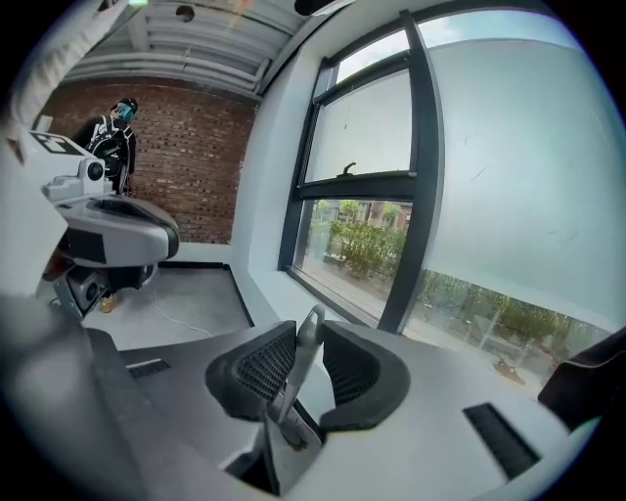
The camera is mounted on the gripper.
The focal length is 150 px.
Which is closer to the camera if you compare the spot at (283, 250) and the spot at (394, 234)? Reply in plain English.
Depth-wise, of the spot at (283, 250) and the spot at (394, 234), the nearer is the spot at (394, 234).

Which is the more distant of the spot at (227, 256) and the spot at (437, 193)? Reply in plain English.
Of the two, the spot at (227, 256) and the spot at (437, 193), the farther is the spot at (227, 256).

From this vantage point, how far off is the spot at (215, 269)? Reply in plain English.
Looking through the camera, the spot at (215, 269) is about 72 inches away.

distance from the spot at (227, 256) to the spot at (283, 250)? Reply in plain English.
Going straight from the spot at (227, 256) to the spot at (283, 250) covers 50 inches.

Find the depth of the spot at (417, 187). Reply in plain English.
In this image, the depth of the spot at (417, 187) is roughly 17 inches.

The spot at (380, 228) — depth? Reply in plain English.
Looking through the camera, the spot at (380, 228) is about 26 inches away.

